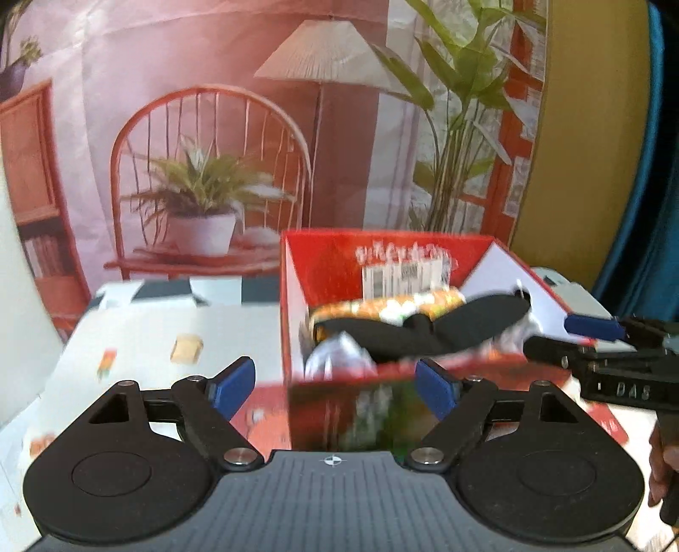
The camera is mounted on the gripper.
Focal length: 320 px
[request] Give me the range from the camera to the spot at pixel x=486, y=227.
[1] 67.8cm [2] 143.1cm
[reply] 1
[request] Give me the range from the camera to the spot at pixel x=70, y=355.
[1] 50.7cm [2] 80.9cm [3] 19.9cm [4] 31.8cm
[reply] 4
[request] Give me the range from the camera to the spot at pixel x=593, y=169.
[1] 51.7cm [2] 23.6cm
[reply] 1
